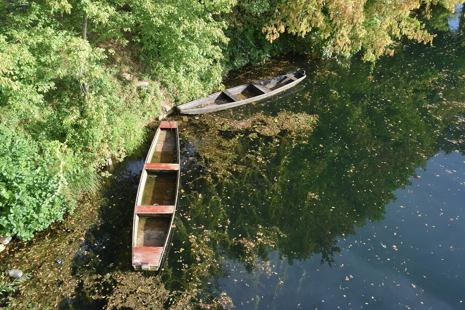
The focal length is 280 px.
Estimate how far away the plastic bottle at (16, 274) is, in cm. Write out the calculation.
Edges: (7, 271), (22, 274)
Actual size: about 32.4 cm
Apparent size = sqrt((22 - 7)^2 + (274 - 271)^2) = 15 px
Depth = focal length * actual size / apparent size = 280 * 32.4 / 15 = 604.8 cm
